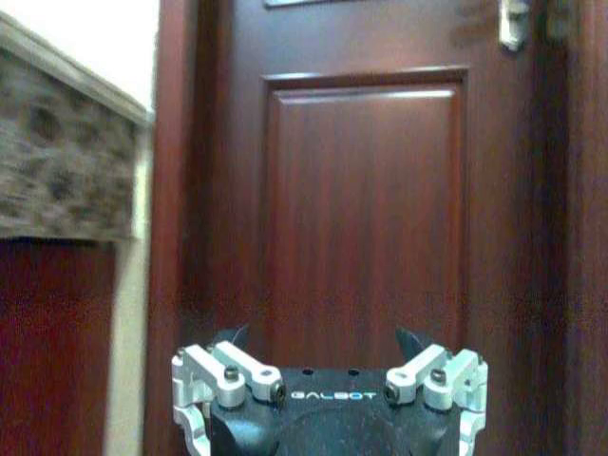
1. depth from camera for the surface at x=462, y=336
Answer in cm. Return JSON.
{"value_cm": 59.1}
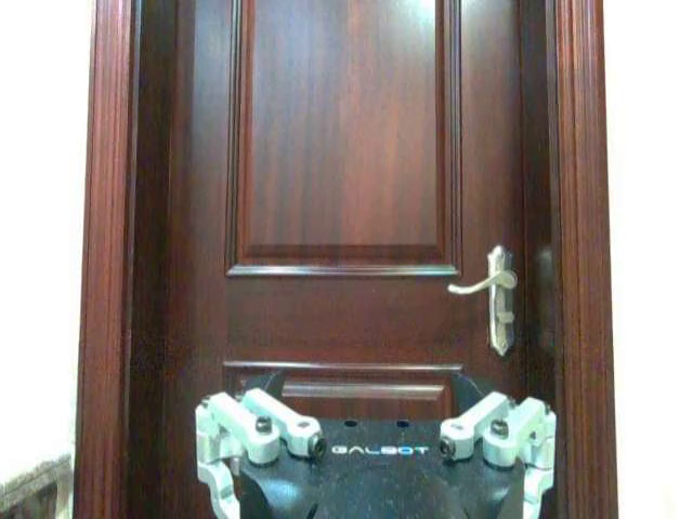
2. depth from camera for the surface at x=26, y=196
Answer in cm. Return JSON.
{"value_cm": 58.6}
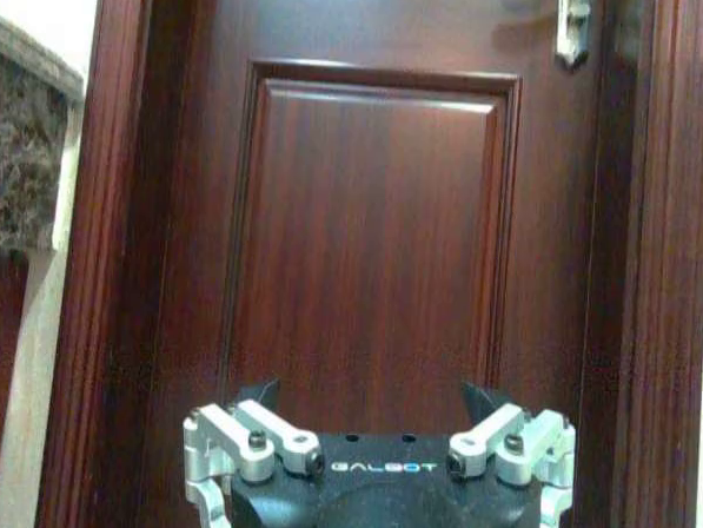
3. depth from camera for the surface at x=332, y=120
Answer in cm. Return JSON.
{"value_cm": 61.6}
